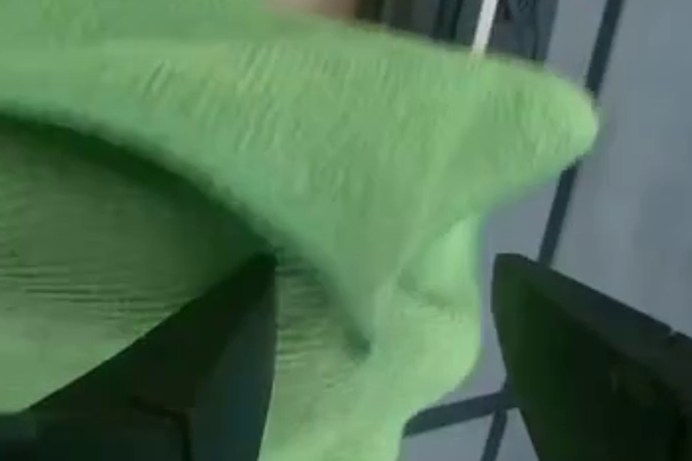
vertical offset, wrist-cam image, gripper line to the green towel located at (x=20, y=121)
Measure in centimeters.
up by 2.8 centimeters
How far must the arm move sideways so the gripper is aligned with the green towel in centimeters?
left by 5.7 centimeters
